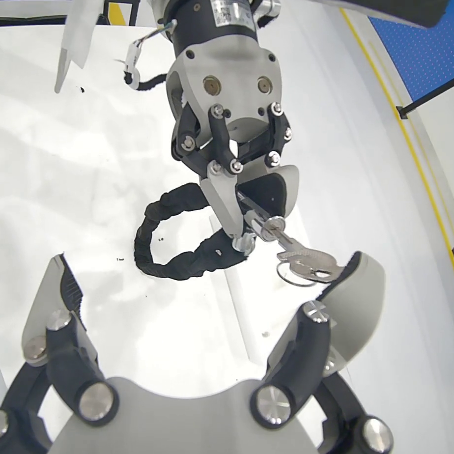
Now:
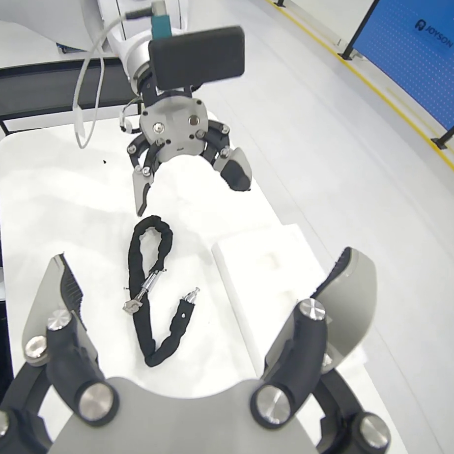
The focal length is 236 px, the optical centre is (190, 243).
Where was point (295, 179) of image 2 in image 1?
hidden
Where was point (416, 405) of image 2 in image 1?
hidden
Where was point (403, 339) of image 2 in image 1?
hidden
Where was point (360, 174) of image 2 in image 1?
[331, 133]
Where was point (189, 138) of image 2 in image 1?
[257, 113]
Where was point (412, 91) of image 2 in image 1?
[394, 53]
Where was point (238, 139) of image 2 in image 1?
hidden
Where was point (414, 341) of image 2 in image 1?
hidden
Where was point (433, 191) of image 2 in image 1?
[387, 160]
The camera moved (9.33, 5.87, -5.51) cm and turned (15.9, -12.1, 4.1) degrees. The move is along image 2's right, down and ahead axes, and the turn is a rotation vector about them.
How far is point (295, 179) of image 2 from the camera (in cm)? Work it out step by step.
Match in image 1: hidden, so can't triangulate
Depth by eye ≈ 150.0 cm
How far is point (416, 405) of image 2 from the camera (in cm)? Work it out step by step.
Match in image 1: hidden, so can't triangulate
Depth by eye ≈ 97.2 cm
